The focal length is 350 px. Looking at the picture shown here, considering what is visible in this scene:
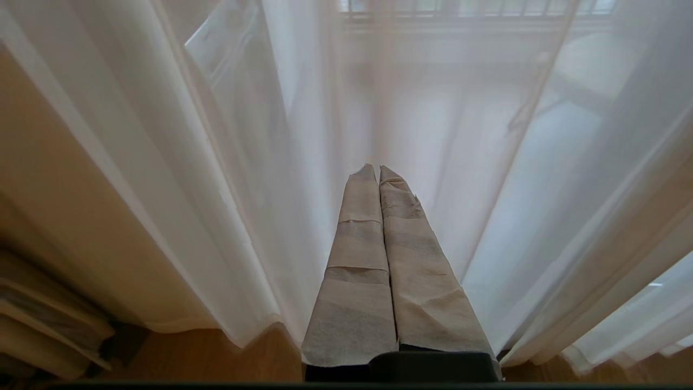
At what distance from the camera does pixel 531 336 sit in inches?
34.24

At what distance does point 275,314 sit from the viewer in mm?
1100

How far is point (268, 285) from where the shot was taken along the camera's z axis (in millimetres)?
965

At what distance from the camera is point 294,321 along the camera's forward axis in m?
1.097

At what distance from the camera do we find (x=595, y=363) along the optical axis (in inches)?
40.61

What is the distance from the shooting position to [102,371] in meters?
1.132
